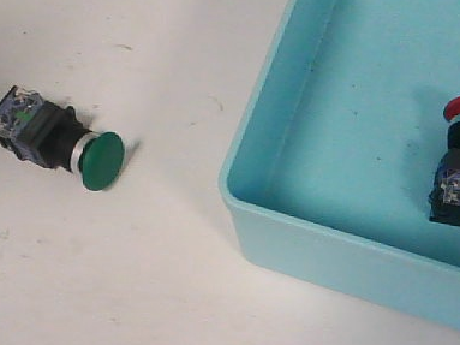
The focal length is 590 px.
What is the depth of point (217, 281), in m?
0.358
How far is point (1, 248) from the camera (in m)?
0.360
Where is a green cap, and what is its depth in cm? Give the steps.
Position in the image: (101, 160)
Opposite edges: (88, 187), (115, 133)
Size in pixels = sqrt((115 - 88)^2 + (187 - 133)^2) = 60 px
Physical size: about 3.7 cm
Depth = focal length * physical size / size in pixels = 590 * 3.7 / 60 = 36.4 cm
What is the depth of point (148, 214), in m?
0.372
